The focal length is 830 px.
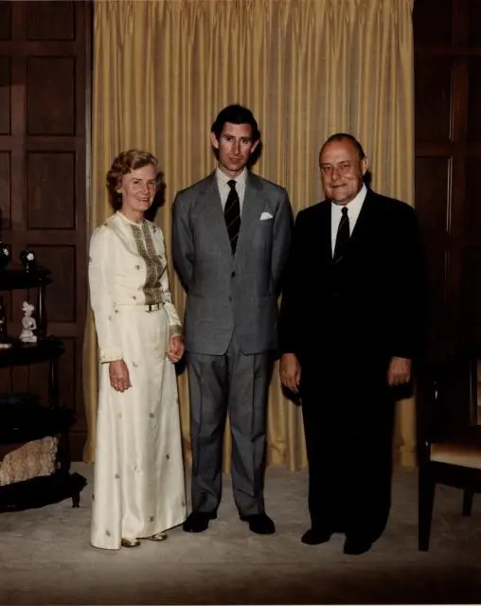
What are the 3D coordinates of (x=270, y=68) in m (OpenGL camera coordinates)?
(0.16, 1.25, -4.44)

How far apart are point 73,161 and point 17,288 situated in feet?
3.03

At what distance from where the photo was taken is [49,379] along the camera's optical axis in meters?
4.12

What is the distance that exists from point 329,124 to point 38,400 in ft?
7.09

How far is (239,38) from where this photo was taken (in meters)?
4.43

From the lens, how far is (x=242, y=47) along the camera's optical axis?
4.42 m

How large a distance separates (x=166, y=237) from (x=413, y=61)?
1.63 metres

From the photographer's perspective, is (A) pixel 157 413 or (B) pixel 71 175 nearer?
(A) pixel 157 413

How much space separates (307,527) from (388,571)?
0.58m

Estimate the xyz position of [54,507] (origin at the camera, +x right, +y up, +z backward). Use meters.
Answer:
(-0.89, -0.98, -3.96)

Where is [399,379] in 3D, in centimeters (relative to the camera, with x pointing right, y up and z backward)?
(65, -31, -340)

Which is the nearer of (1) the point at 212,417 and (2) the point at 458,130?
(1) the point at 212,417

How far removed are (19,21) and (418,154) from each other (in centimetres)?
227

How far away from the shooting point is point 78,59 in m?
4.48

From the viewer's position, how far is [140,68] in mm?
4418

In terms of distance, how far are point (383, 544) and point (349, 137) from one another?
1692 mm

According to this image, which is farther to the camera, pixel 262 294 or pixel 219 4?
pixel 219 4

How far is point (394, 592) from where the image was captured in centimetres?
300

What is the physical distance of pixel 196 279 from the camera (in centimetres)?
363

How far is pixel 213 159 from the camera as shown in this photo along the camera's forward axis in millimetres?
4492

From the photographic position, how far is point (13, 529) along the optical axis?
3664 millimetres
